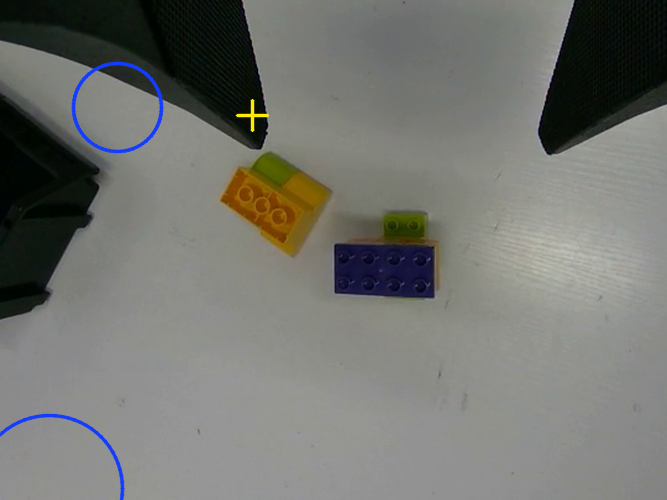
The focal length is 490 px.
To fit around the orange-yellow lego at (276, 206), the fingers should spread 0.073m.
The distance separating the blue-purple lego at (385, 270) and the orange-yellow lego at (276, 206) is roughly 0.116m.
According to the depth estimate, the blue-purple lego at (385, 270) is 0.294m from the camera.
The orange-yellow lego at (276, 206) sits 0.366m from the camera.
